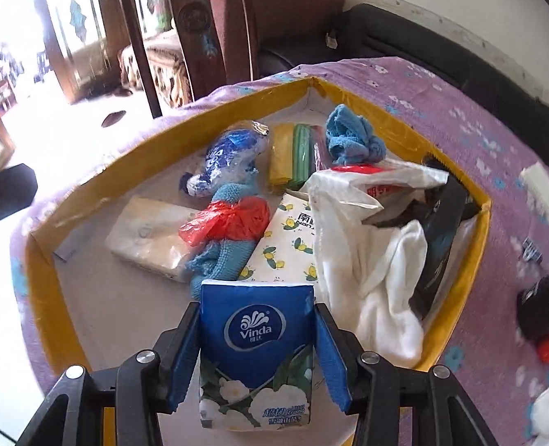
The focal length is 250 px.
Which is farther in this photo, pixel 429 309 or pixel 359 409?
pixel 429 309

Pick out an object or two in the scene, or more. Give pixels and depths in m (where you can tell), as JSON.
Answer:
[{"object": "yellow tray", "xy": [36, 283]}, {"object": "blue Vinda pack", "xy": [255, 349], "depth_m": 0.095}, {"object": "cream tissue pack", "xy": [151, 238], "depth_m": 0.144}]

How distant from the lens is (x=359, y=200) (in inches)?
5.32

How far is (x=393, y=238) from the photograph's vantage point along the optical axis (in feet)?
0.427

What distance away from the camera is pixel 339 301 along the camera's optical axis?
123 mm

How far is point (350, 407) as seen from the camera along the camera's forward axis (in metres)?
0.057

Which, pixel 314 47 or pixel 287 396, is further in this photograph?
pixel 314 47

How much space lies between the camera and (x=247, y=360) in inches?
3.68

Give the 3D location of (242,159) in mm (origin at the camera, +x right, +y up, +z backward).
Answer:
(-22, 44, -169)

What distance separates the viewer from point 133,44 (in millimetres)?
453

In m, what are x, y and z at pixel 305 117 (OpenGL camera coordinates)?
(0.035, 0.116, -0.258)

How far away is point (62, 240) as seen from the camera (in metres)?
0.138

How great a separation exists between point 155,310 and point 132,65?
7.916 feet

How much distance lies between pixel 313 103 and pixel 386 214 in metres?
0.171

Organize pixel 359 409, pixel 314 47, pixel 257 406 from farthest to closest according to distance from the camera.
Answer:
pixel 314 47, pixel 257 406, pixel 359 409

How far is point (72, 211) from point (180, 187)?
89 millimetres

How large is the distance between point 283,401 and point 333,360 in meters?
0.035

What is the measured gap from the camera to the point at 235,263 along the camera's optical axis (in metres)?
0.134
